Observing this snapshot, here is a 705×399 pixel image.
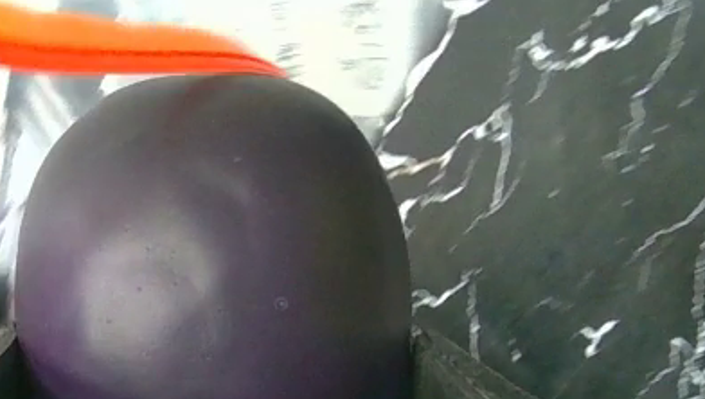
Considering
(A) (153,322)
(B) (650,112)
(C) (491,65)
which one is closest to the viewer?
(A) (153,322)

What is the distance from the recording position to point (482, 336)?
12.95 inches

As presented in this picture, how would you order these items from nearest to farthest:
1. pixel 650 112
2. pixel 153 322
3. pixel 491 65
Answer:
pixel 153 322
pixel 650 112
pixel 491 65

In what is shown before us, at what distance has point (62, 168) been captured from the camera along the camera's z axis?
0.12m

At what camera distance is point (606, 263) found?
0.29 metres

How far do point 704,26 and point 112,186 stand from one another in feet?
0.71

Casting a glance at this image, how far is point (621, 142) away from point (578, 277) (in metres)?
0.05

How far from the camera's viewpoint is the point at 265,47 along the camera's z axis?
42.7 cm

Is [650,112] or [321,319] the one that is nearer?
[321,319]

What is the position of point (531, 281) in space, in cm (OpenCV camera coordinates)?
(6.7, 3.2, 31.3)

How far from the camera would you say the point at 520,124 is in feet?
1.03

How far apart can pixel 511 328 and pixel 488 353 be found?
0.02 metres

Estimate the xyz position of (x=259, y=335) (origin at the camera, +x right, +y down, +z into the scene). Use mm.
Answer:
(-14, 20, 115)

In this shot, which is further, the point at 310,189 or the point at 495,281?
the point at 495,281

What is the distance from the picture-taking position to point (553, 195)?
0.31 metres

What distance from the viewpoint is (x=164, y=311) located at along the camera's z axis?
113 millimetres

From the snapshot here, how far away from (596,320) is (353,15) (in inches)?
7.02

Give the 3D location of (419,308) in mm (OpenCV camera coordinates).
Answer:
(29, 49, 353)

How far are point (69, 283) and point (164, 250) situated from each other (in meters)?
0.02

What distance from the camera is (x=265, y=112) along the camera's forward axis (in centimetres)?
12.4

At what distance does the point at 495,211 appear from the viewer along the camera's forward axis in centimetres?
32.4

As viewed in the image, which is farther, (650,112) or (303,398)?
(650,112)

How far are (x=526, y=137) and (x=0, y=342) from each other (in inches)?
9.11
